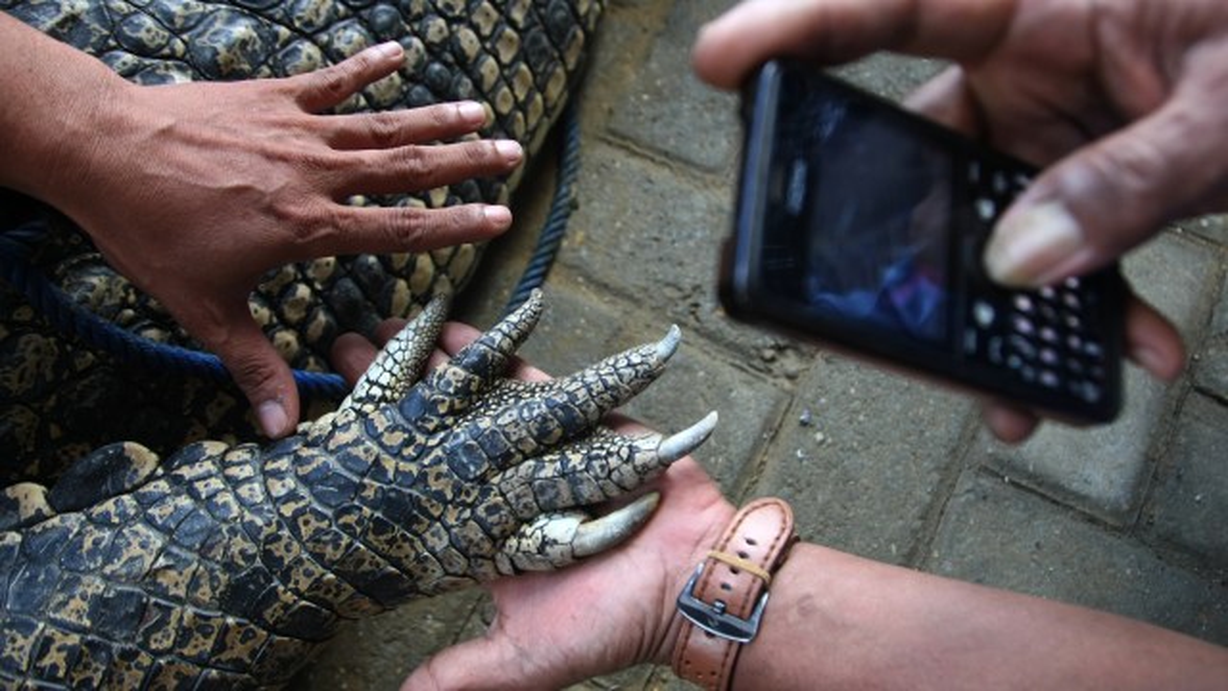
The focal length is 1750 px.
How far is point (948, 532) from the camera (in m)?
0.678
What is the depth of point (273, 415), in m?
0.546
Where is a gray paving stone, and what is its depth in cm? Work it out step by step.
Position in the image: (1144, 411)
Edges: (1063, 500), (1202, 250)
Size in the image = √((1202 − 1063)² + (500 − 250)²) = 286 px
Real size ≈ 11.3 cm
Depth = focal length × real size / size in the image = 1750 × 11.3 / 286 = 69.1 cm
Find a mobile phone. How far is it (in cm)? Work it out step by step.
Position in the image: (904, 250)
Edges: (743, 123), (1119, 400)
Size in the image = √((1119 − 743)² + (400 − 123)²) = 467 px
Real size ≈ 12.3 cm
Depth = focal length × real size / size in the image = 1750 × 12.3 / 467 = 46.1 cm
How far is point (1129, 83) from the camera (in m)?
0.490
